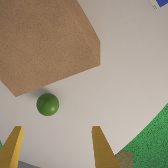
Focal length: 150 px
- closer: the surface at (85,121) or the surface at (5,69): The surface at (5,69)
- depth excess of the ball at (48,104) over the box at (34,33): 14.4 centimeters
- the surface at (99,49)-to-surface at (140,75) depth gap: 6.8 centimeters
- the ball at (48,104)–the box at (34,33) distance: 18.4 centimeters
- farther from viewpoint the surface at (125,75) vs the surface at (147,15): The surface at (125,75)
